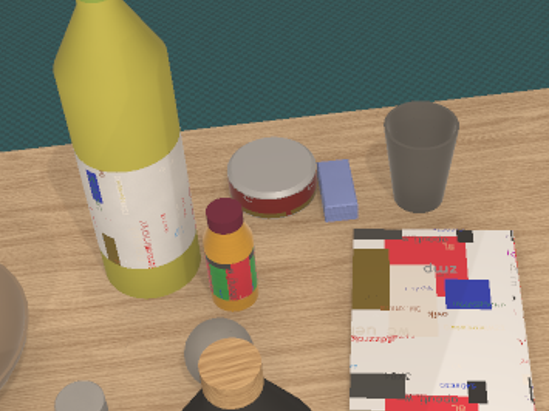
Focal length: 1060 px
Along the viewing axis, pixel (311, 136) lies beyond the bottle near (229, 255) by 20.6 centimetres.
Looking through the camera, pixel (105, 116) is about 78.8 centimetres away.
Looking through the camera, the cup near (419, 166) is about 93.8 centimetres away.
The cup near (419, 166) and the bottle near (229, 255) sit about 19.5 centimetres from each other.
Pixel (246, 203) lies at roughly 98.9 centimetres from the camera.
Pixel (345, 156) has a depth from the camera of 105.3 centimetres.
Pixel (339, 19) lies at a distance from pixel (345, 156) of about 133.0 centimetres.
Checking pixel (526, 129) against pixel (211, 268), the farther from the camera turns out to be pixel (526, 129).
